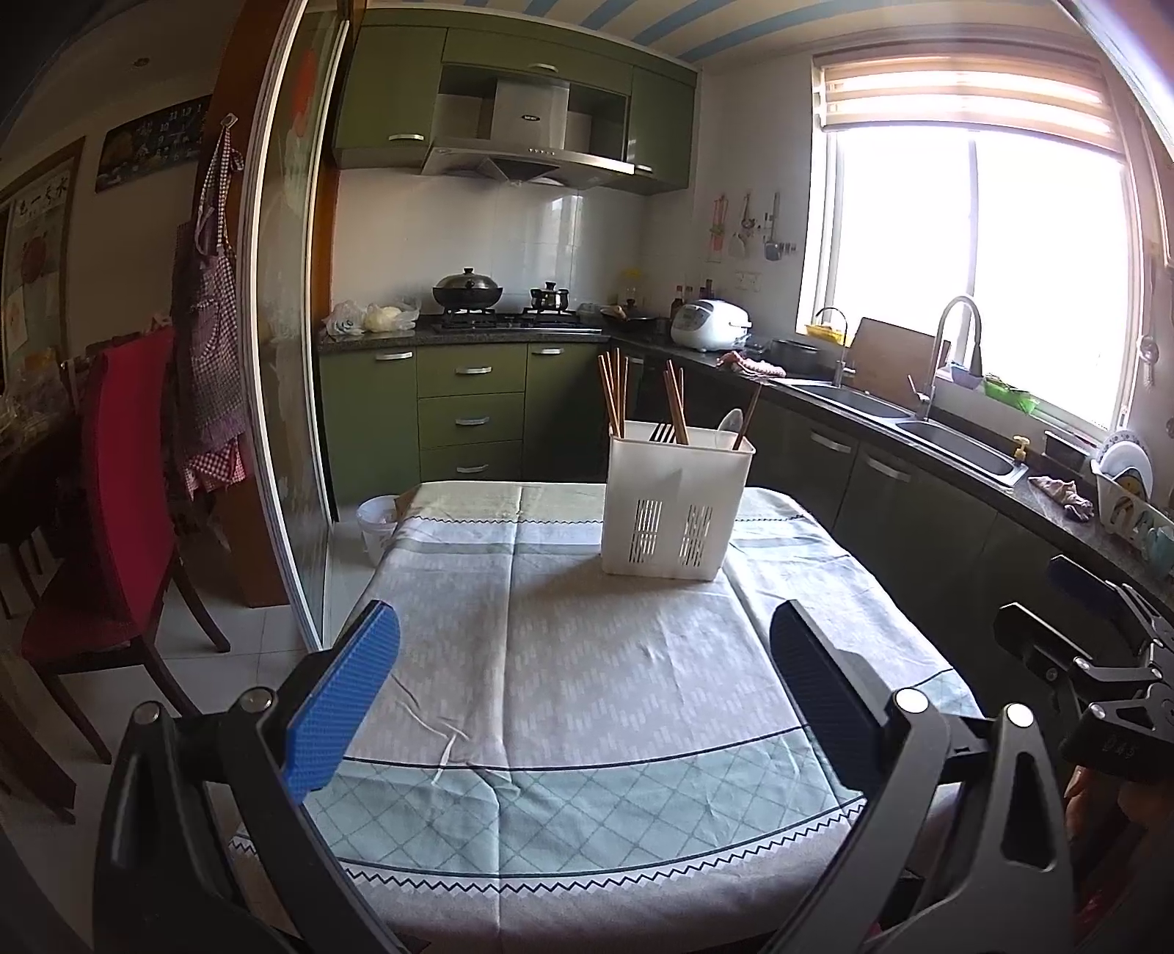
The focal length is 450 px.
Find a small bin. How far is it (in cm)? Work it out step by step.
Pixel: (670, 505)
Edges: (606, 496), (737, 508)
Size in pixels = √((737 - 606)² + (508 - 496)²) = 132 px
Physical size ≈ 13.7 cm
Depth = focal length · physical size / size in pixels = 450 · 13.7 / 132 = 46.7 cm
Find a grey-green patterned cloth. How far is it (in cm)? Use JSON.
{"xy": [585, 756], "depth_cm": 28.2}
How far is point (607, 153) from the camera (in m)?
1.886
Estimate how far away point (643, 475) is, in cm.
43.7
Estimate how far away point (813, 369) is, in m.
1.568
